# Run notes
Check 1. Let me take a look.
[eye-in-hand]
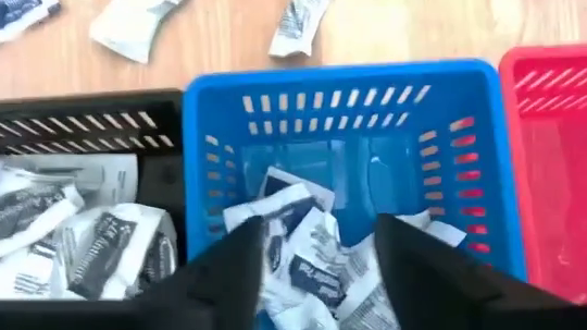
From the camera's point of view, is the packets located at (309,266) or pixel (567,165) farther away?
pixel (567,165)
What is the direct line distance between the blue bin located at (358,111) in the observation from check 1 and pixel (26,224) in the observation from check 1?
about 0.146 m
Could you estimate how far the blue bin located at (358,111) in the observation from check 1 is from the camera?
about 0.153 m
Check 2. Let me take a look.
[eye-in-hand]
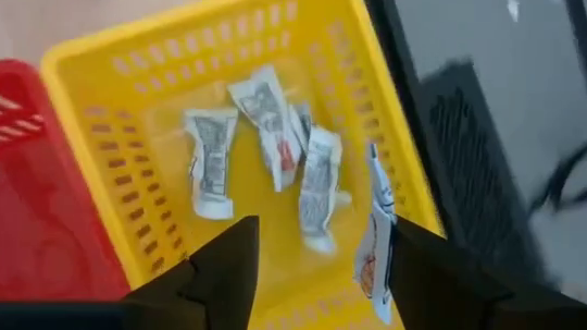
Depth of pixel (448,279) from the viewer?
about 0.069 m
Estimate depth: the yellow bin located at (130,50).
about 0.125 m
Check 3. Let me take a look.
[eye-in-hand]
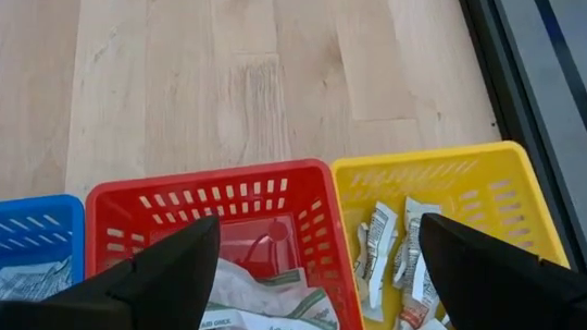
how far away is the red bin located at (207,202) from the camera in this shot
about 0.185 m
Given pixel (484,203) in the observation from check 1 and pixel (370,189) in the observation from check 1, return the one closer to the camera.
pixel (484,203) in the observation from check 1
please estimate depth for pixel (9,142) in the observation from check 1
about 0.144 m
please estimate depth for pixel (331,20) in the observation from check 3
about 0.276 m
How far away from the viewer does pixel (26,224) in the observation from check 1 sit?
about 0.140 m
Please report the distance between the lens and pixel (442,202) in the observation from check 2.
about 0.182 m
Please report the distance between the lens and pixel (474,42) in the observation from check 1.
about 0.189 m
